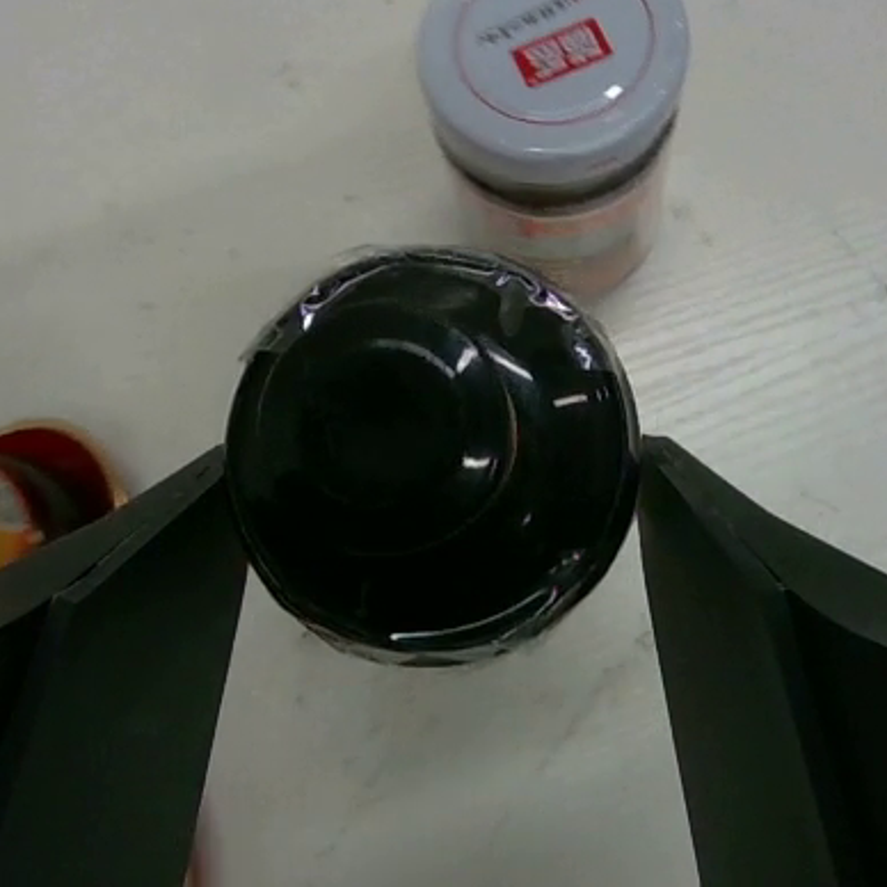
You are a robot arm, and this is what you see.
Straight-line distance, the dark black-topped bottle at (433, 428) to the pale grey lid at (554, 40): 4.6 in.
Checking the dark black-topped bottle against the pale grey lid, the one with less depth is the dark black-topped bottle.
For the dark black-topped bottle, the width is 2.3 in.
